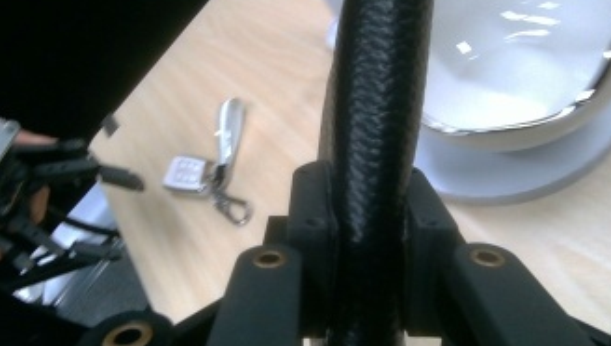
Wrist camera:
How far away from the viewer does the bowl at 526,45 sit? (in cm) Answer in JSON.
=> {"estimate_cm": 26.4}
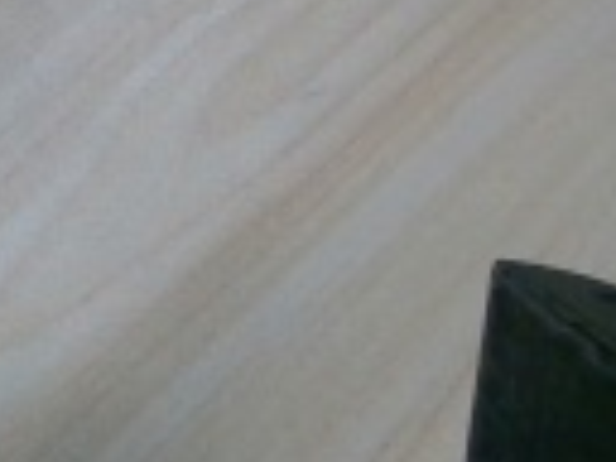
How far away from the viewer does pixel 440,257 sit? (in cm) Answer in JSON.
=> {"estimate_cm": 15.9}
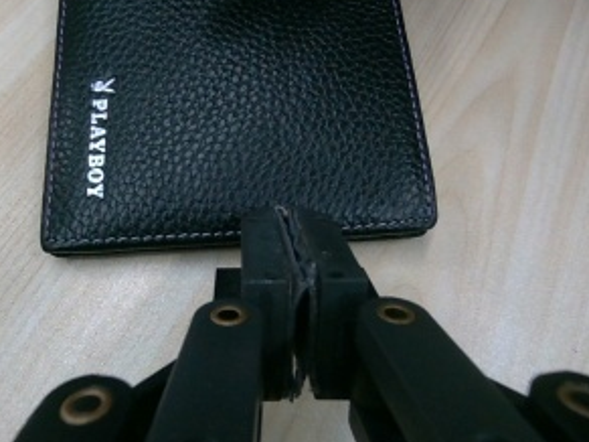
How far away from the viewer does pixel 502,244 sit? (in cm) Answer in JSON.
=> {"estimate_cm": 12.2}
